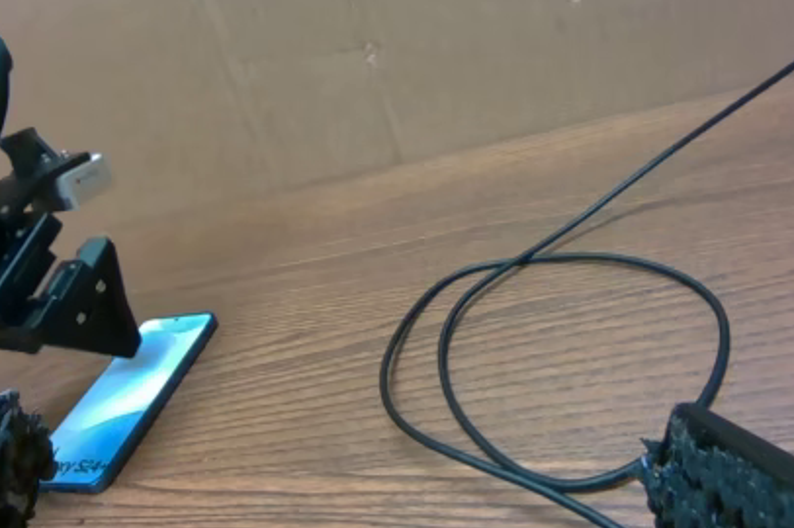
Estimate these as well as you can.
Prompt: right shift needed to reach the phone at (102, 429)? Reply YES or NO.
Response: NO

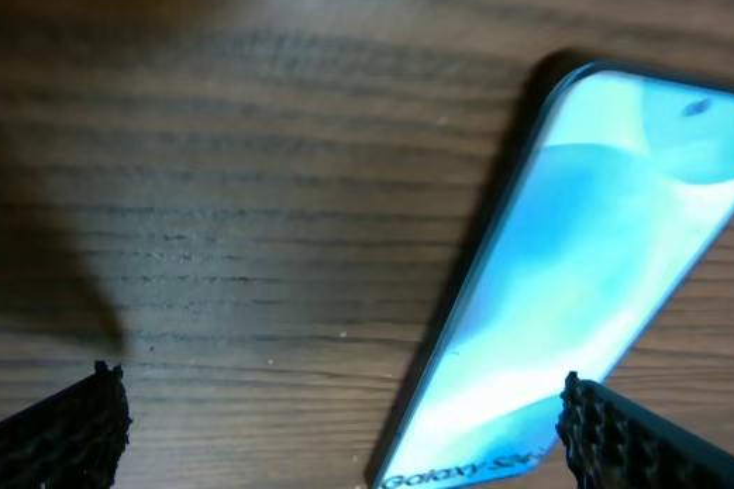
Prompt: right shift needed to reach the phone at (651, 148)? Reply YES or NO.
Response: YES

